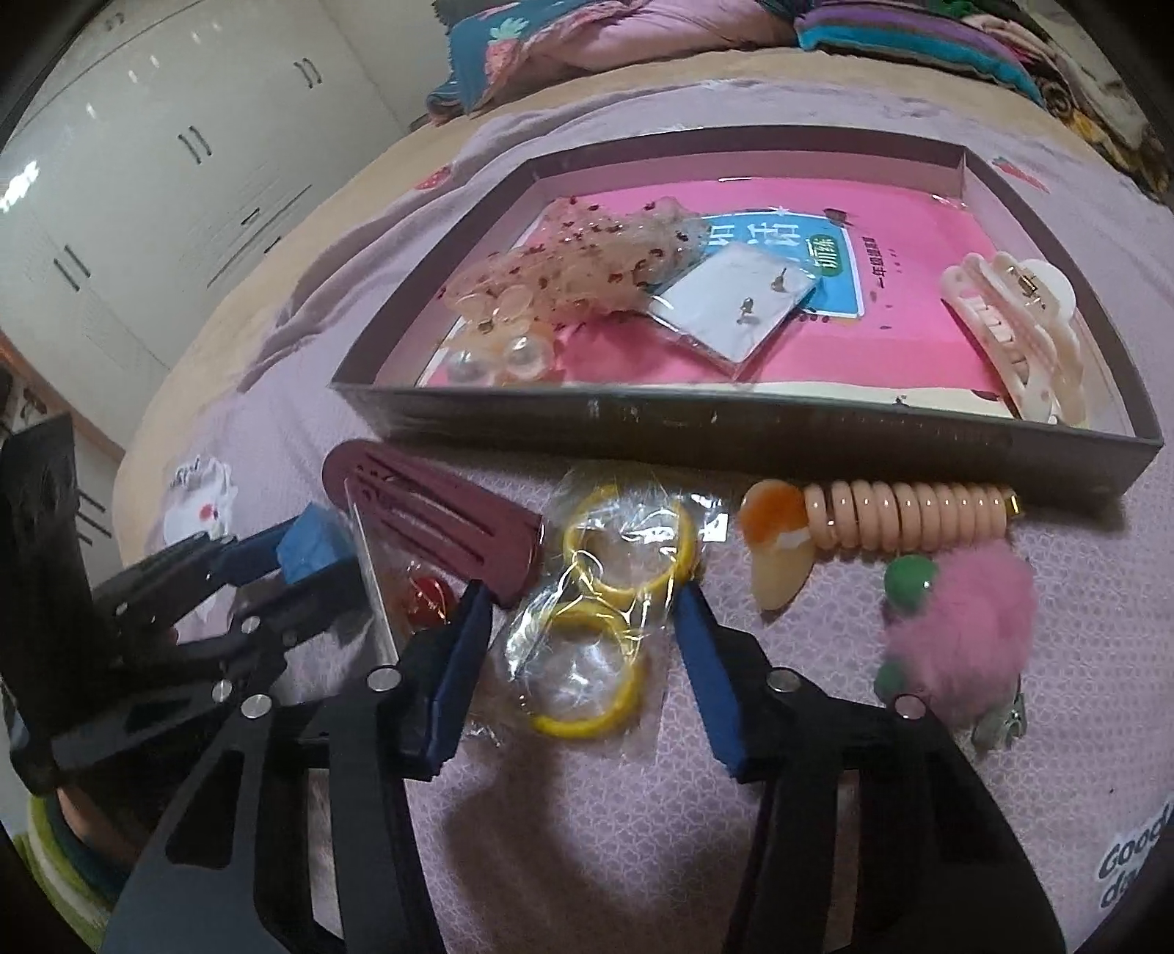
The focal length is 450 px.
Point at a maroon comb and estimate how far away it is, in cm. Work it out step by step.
Position in the image: (438, 514)
Edge pixels: (411, 551), (456, 474)
Span in the image = sqrt((456 - 411)^2 + (551 - 474)^2) = 89 px
Physical span ≈ 3.0 cm
Distance from the camera = focal length * physical span / span in the image = 450 * 3.0 / 89 = 15.2 cm
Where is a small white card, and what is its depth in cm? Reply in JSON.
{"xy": [731, 303], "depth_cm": 14.6}
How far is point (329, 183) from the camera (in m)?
1.715
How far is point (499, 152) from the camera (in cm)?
39.1
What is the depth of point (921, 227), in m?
0.157
